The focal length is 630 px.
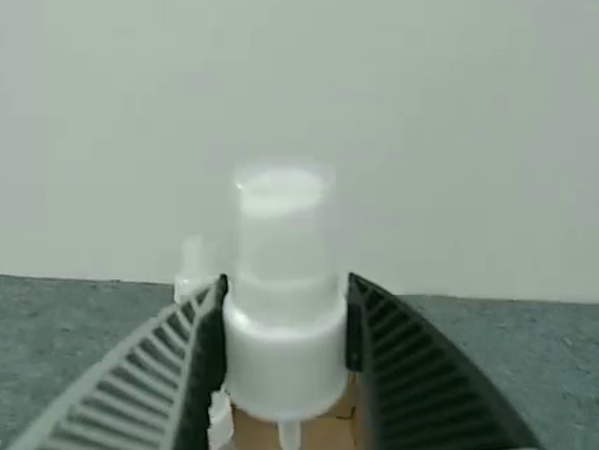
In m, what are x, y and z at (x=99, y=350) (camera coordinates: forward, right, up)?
(0.477, -0.148, -0.092)

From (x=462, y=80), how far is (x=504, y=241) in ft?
0.620

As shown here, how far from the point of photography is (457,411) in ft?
0.300

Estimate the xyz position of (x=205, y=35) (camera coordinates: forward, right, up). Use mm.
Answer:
(478, -72, 146)

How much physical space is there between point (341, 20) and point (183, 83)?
5.34 inches

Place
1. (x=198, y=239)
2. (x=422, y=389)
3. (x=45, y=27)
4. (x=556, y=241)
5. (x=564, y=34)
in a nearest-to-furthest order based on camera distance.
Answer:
1. (x=422, y=389)
2. (x=198, y=239)
3. (x=45, y=27)
4. (x=564, y=34)
5. (x=556, y=241)

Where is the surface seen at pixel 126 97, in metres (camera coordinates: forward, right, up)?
(0.489, -0.135, 0.100)

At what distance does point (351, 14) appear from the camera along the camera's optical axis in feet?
1.622

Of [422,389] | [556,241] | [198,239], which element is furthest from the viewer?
[556,241]

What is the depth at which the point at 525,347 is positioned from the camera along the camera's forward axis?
1.991 feet

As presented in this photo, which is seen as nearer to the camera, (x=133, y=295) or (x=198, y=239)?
(x=198, y=239)

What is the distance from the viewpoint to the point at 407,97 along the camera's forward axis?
1.775ft

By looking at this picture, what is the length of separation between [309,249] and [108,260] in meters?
0.475

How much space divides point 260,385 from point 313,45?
416 mm

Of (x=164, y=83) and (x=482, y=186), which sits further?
(x=482, y=186)

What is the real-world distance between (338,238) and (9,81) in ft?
1.014

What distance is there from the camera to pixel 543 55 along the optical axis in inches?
21.62

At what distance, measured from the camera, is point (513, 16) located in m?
0.524

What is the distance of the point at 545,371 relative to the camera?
578mm

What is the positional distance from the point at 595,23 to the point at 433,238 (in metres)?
0.244

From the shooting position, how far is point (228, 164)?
0.536 metres

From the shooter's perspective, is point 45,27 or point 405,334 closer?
point 405,334

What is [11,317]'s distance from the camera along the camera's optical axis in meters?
0.488
